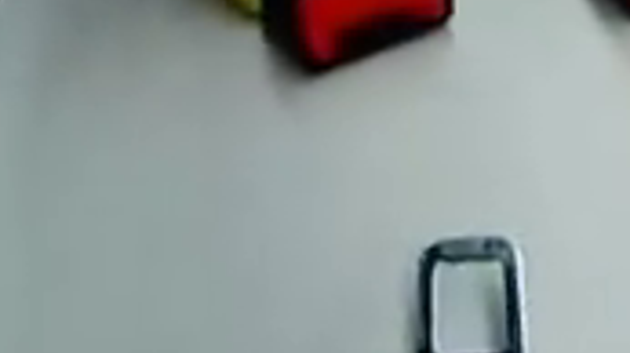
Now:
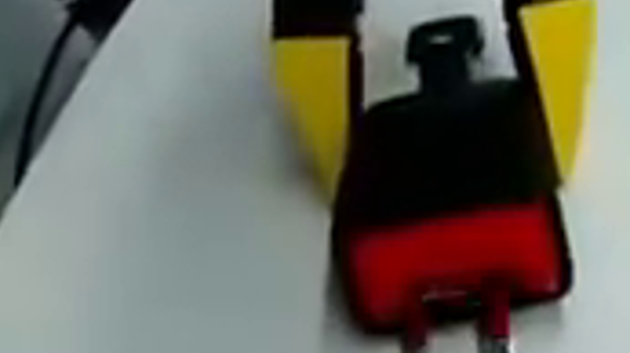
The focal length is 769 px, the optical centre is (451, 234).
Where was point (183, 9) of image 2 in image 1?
out of view
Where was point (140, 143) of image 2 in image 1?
out of view
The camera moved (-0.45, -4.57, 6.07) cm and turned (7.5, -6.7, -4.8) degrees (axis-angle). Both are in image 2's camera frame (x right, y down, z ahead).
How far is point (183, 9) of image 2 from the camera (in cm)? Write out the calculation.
Same point in image 1: out of view, so can't triangulate
Depth by eye ≈ 35.7 cm
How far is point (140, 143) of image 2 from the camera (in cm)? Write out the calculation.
Same point in image 1: out of view, so can't triangulate
Depth by eye ≈ 26.3 cm
